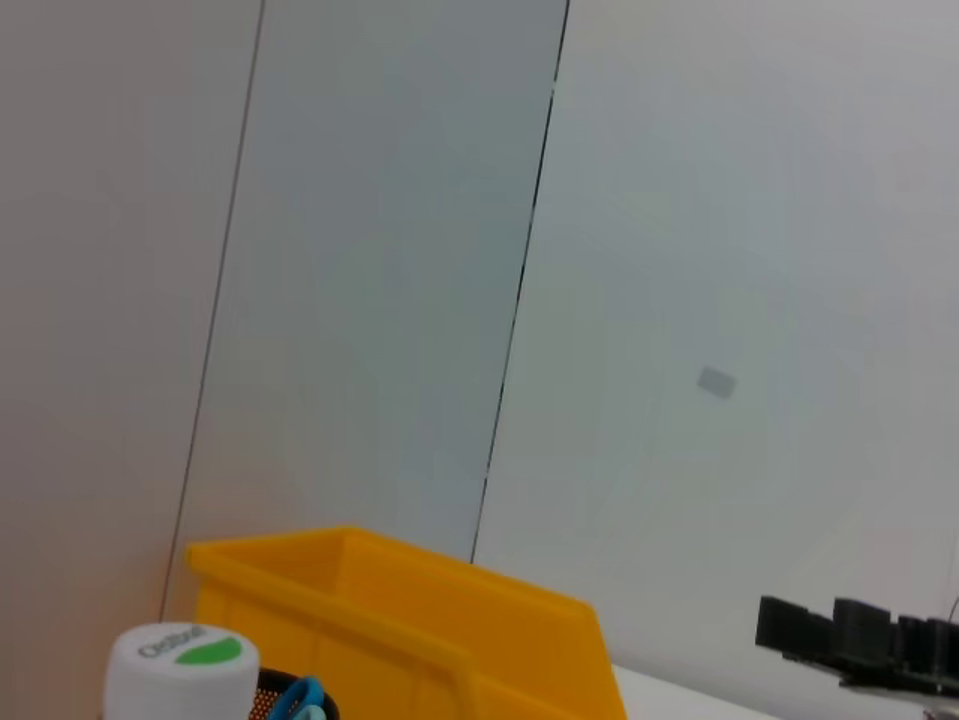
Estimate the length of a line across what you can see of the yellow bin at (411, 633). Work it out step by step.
Actual span ≈ 20.8 cm
Edge pixels: (215, 624), (597, 624)
Apparent span = 597 - 215 = 382 px
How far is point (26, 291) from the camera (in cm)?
41.1
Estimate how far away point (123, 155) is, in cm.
44.6
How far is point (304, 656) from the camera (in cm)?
45.5
